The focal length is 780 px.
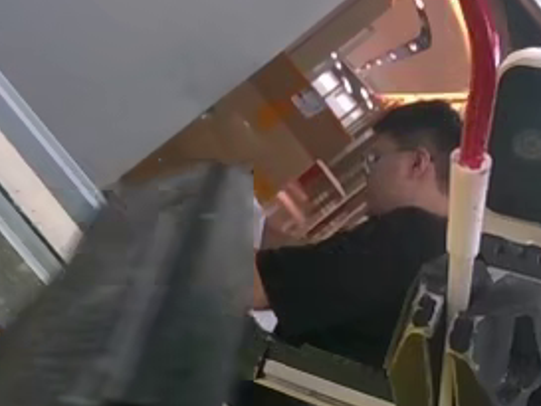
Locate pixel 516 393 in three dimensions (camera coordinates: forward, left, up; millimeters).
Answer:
(149, -48, -37)

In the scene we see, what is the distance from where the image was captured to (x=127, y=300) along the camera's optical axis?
72 mm

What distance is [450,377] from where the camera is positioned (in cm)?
14.5

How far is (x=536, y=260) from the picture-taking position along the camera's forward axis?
17.2 cm

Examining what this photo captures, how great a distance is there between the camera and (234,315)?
8.7 cm

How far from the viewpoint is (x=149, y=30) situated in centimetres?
94.0

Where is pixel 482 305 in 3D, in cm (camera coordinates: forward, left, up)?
(13.7, -3.8, -1.8)

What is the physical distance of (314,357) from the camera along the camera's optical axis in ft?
0.695

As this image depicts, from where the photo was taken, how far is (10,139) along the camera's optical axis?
57.0 cm

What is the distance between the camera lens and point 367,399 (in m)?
0.205

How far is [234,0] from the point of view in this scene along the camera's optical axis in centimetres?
95.6

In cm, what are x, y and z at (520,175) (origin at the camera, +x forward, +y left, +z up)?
(19.8, -6.6, 0.7)
